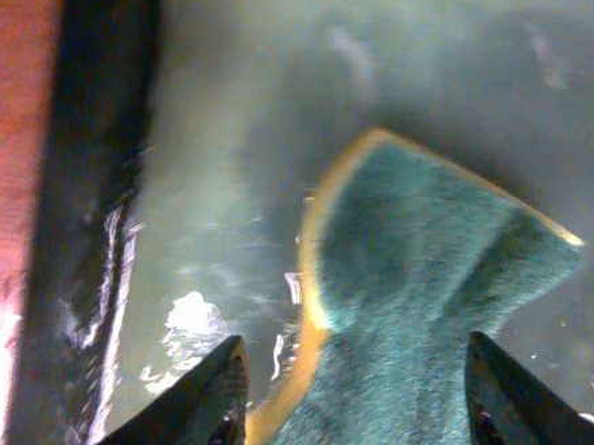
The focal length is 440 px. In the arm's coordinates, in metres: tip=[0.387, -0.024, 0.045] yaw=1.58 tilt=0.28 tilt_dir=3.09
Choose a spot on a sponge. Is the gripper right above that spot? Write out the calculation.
Sponge: pixel (426, 283)
Going straight down, the gripper lands at: (353, 283)
Offset right in the picture ~ 0.023 m
Offset up in the picture ~ 0.000 m
Picture right, in the arm's axes = (cos(yaw), sin(yaw)) = (cos(1.58), sin(1.58)) = (-0.009, 1.000)
Picture up, in the arm's axes = (-sin(yaw), cos(yaw)) = (-1.000, -0.009)
Move = offset right * picture right + offset up * picture up = 0.023 * (-0.009, 1.000) + 0.000 * (-1.000, -0.009) = (0.000, 0.023) m
New position = tip + move = (0.387, -0.024) + (0.000, 0.023) = (0.387, -0.001) m
Length of the move = sqrt(0.000**2 + 0.023**2) = 0.023 m
Lined up (within 0.02 m)? 0.023 >= 0.02, so no
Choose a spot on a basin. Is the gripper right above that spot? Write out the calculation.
Basin: pixel (466, 69)
Going straight down, the gripper lands at: (353, 283)
Offset right in the picture ~ 0.035 m
Offset up in the picture ~ 0.068 m
Picture right, in the arm's axes = (cos(yaw), sin(yaw)) = (cos(1.58), sin(1.58)) = (-0.009, 1.000)
Picture up, in the arm's axes = (-sin(yaw), cos(yaw)) = (-1.000, -0.009)
Move = offset right * picture right + offset up * picture up = 0.035 * (-0.009, 1.000) + 0.068 * (-1.000, -0.009) = (-0.068, 0.034) m
New position = tip + move = (0.387, -0.024) + (-0.068, 0.034) = (0.319, 0.010) m
Length of the move = sqrt((-0.068)**2 + 0.034**2) = 0.076 m
Lined up (within 0.02 m)? 0.076 >= 0.02, so no
